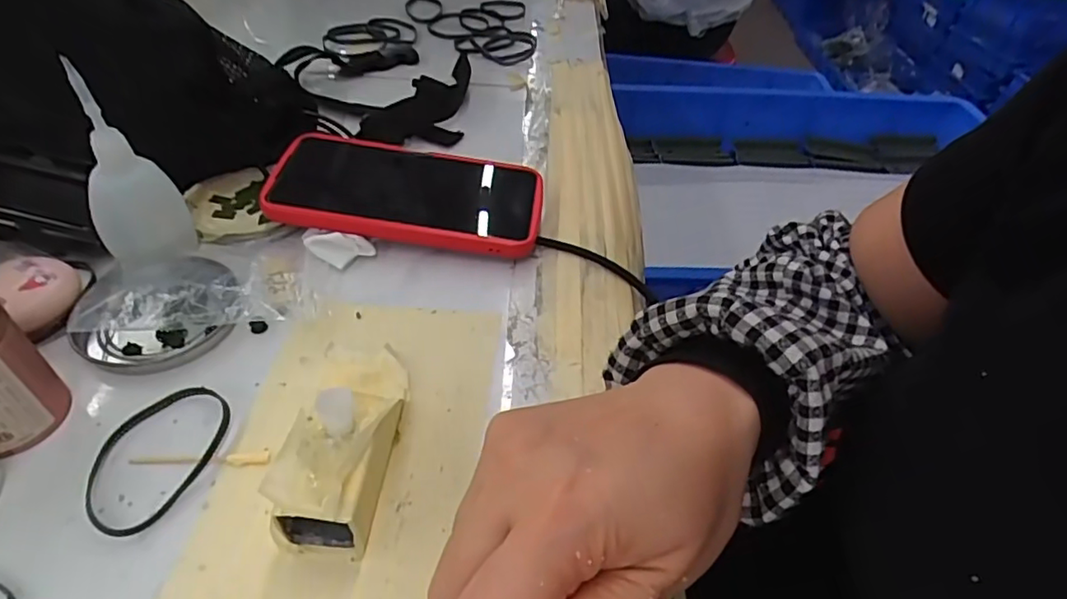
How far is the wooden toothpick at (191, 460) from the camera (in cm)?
26.4
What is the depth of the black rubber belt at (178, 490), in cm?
26.3
